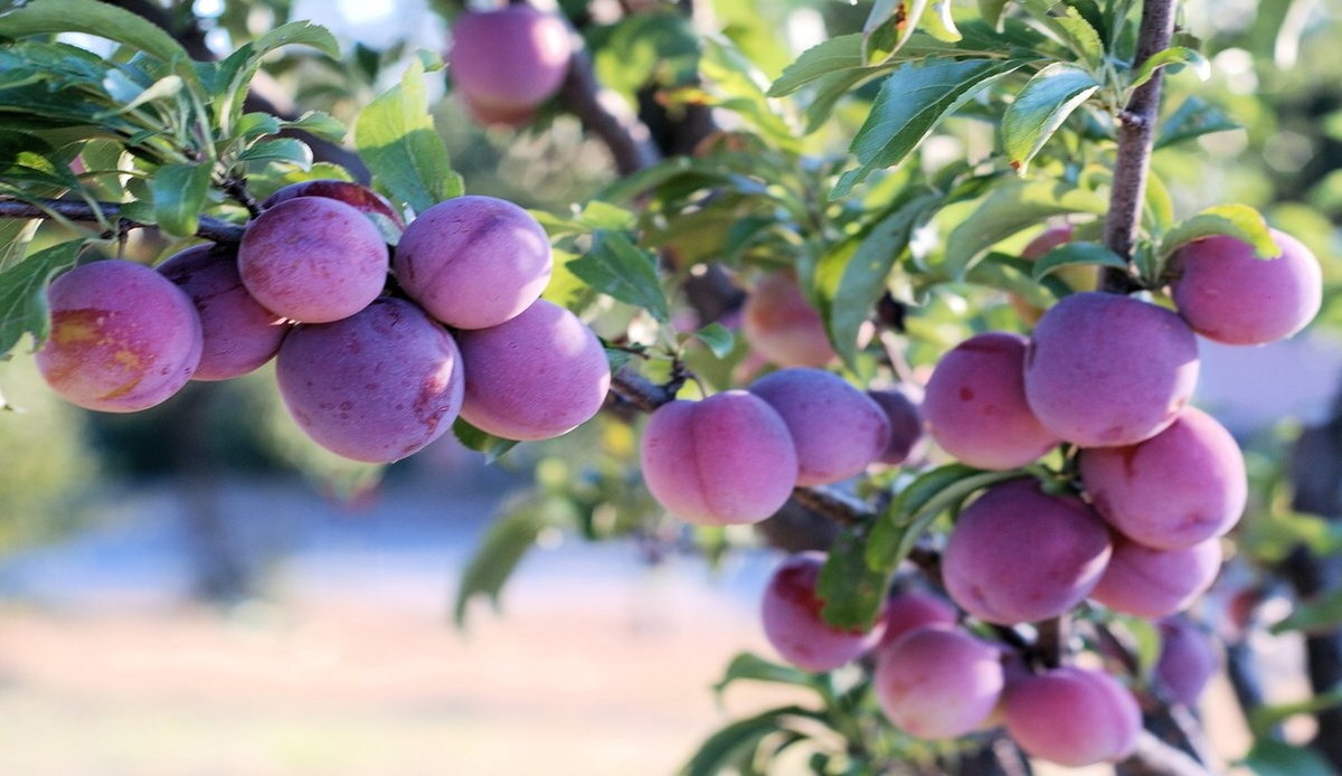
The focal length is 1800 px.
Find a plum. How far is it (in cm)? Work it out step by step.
Location: (119, 337)
Edge pixels: (49, 336), (202, 340)
Span in pixels = √((202 − 49)² + (340 − 336)²) = 153 px
Real span ≈ 3.8 cm
Distance = focal length × real span / span in pixels = 1800 × 3.8 / 153 = 44.7 cm
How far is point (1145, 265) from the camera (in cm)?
58.2
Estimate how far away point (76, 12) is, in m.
0.461
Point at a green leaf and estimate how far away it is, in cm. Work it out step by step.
Location: (915, 111)
Edge pixels: (830, 195), (1022, 59)
Span in pixels = √((1022 − 830)² + (195 − 59)²) = 235 px
Real span ≈ 6.7 cm
Distance = focal length × real span / span in pixels = 1800 × 6.7 / 235 = 51.3 cm
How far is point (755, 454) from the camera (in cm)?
55.2
